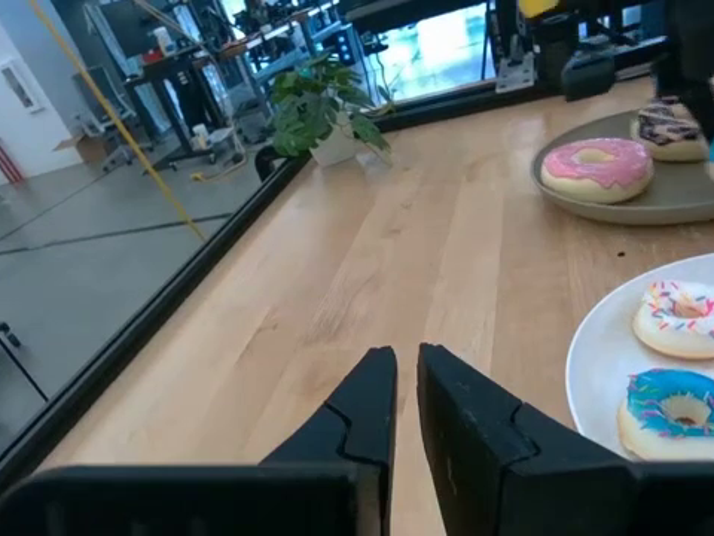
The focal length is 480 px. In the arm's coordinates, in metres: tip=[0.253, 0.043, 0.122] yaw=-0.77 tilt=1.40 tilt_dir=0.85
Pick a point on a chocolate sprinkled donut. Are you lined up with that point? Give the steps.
Chocolate sprinkled donut: at (674, 133)
Going straight down, the gripper lands: below the image
Gap right in the image ~ 0.231 m
Gap up in the image ~ 0.309 m
Image right, in the arm's axes = (cos(yaw), sin(yaw)) = (cos(-0.77), sin(-0.77)) = (0.718, -0.696)
Image up, in the arm's axes = (-sin(yaw), cos(yaw)) = (0.696, 0.718)
Move = gap right * image right + gap up * image up = 0.231 * (0.718, -0.696) + 0.309 * (0.696, 0.718) = (0.381, 0.061) m
New position = tip + move = (0.253, 0.043) + (0.381, 0.061) = (0.634, 0.104) m
Length of the move = sqrt(0.381**2 + 0.061**2) = 0.386 m
Lined up (within 0.02 m)? 0.386 >= 0.02, so no
